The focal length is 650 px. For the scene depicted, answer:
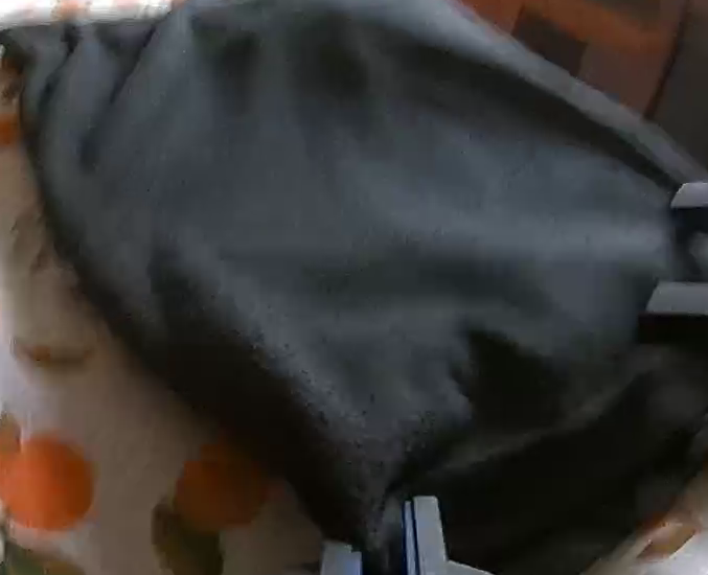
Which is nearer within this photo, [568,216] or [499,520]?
[499,520]

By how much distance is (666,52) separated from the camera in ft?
2.278

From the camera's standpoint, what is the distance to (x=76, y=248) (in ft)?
0.606

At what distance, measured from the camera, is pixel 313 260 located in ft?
0.573

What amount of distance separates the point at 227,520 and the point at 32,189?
14.5 cm

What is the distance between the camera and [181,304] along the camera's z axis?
159 millimetres

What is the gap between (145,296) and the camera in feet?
0.551

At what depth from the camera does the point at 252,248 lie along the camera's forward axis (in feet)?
0.588

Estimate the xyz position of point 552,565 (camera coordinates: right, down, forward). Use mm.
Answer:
(49, 68, 144)

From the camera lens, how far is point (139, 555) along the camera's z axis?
129mm

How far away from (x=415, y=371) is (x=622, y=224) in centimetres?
10.3

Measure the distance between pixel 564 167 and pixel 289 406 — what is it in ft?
0.473

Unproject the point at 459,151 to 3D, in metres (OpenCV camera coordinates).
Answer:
(0.036, -0.048, 0.223)

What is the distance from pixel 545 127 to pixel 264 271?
134 millimetres

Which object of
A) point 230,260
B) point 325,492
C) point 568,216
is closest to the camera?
point 325,492

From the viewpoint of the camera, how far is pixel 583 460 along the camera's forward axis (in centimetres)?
14.9

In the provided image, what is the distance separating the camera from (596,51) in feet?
4.080

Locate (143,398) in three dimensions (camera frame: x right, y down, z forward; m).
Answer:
(-0.054, 0.028, 0.159)

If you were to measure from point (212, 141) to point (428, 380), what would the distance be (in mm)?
124

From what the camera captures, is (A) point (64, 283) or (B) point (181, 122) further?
(B) point (181, 122)

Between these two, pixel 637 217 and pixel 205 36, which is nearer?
pixel 637 217

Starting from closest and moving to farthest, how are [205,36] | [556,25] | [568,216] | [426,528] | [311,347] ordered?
1. [426,528]
2. [311,347]
3. [568,216]
4. [205,36]
5. [556,25]

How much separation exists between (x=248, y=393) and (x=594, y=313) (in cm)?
9.4
